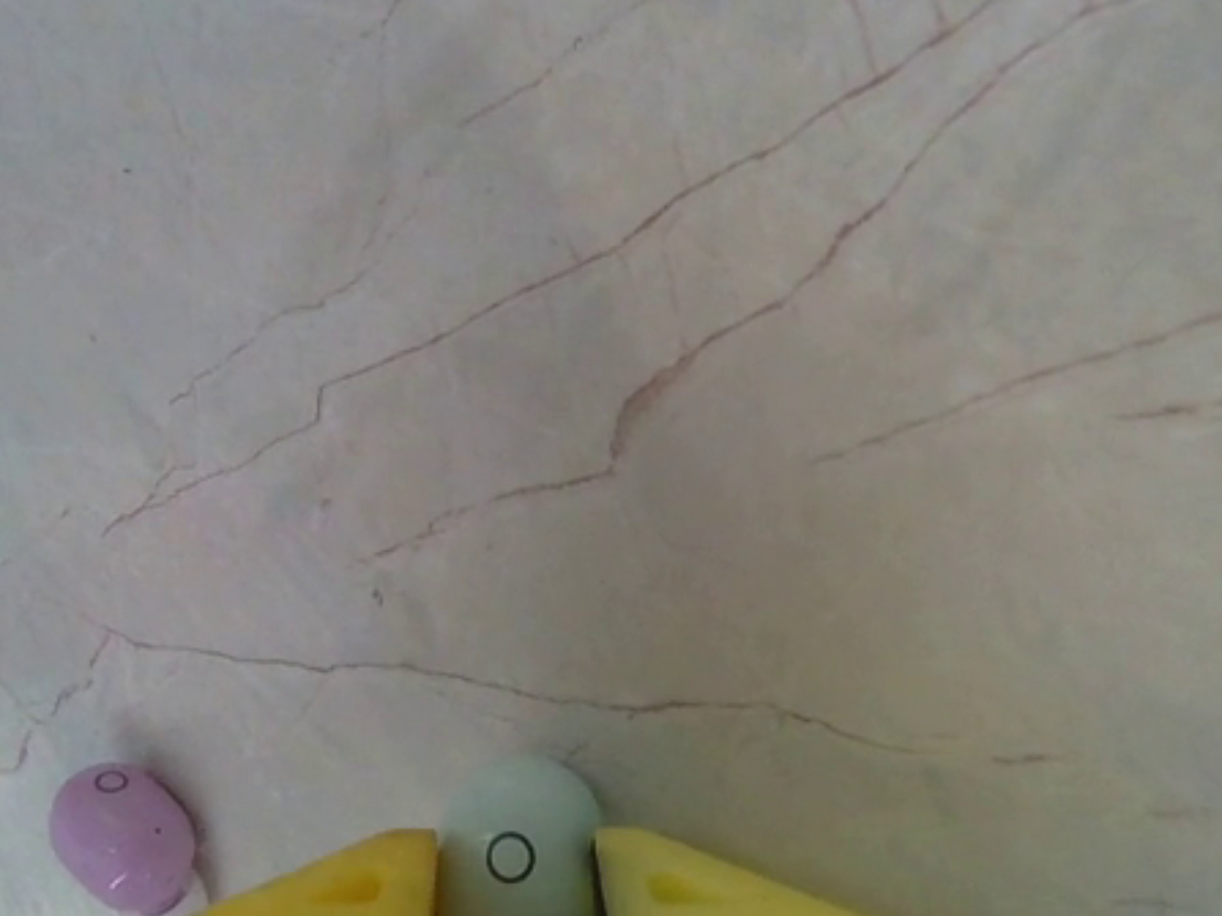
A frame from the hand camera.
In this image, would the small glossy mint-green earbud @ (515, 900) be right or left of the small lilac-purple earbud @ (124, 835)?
right

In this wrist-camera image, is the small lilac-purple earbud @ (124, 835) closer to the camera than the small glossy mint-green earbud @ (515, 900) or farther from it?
farther

